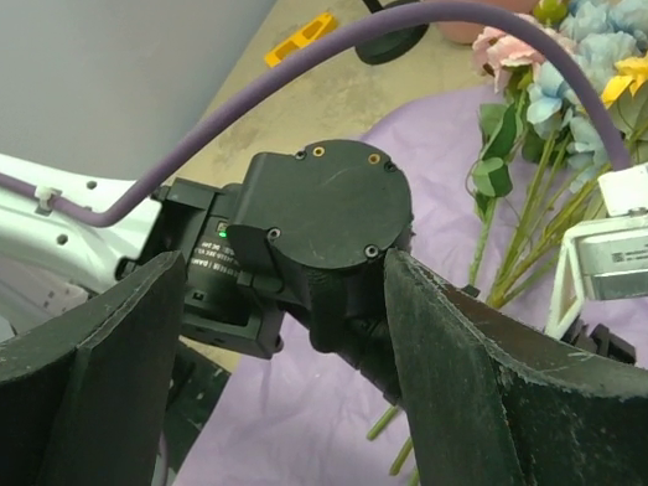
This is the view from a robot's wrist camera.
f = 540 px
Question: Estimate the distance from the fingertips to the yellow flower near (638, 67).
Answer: 41.2 centimeters.

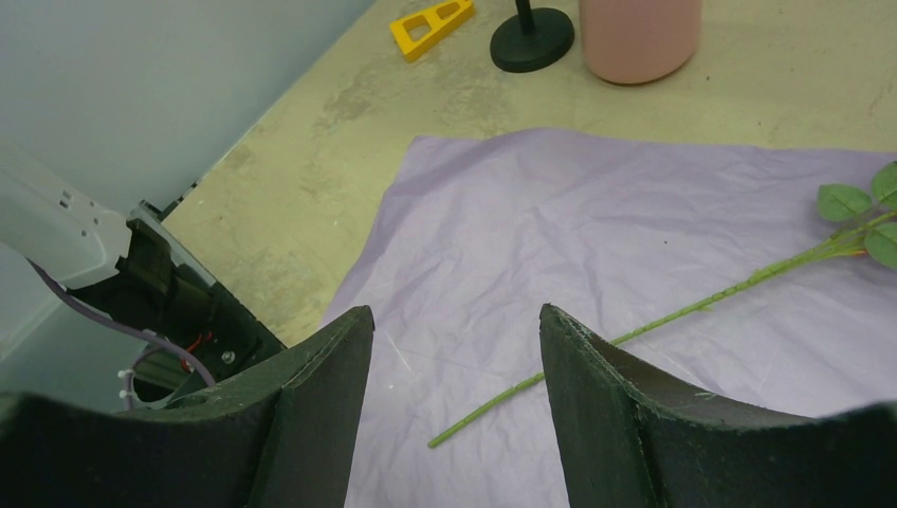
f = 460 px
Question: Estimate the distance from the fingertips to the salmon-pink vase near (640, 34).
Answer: 43.7 centimeters.

